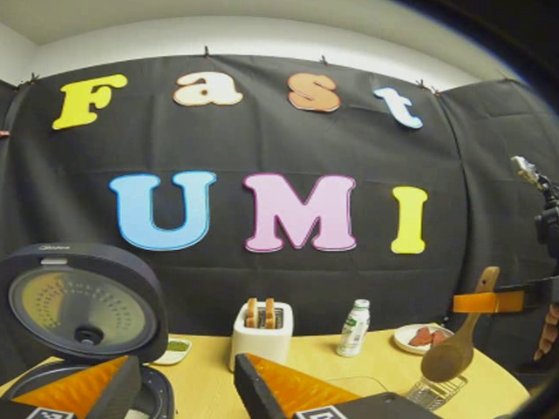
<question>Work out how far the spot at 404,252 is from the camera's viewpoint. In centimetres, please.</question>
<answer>Looking through the camera, the spot at 404,252 is about 83.9 centimetres away.</answer>
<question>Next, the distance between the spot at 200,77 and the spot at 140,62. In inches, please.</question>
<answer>The spot at 200,77 and the spot at 140,62 sit about 10.7 inches from each other.</answer>
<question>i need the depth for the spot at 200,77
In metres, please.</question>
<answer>The z-distance from the camera to the spot at 200,77 is 0.898 metres.</answer>
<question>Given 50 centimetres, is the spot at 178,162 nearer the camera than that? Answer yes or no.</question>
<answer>no</answer>
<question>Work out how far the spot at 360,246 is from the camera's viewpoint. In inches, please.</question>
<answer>The spot at 360,246 has a depth from the camera of 33.4 inches.</answer>
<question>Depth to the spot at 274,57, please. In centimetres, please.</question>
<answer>Measured from the camera, the spot at 274,57 is 95.9 centimetres away.</answer>
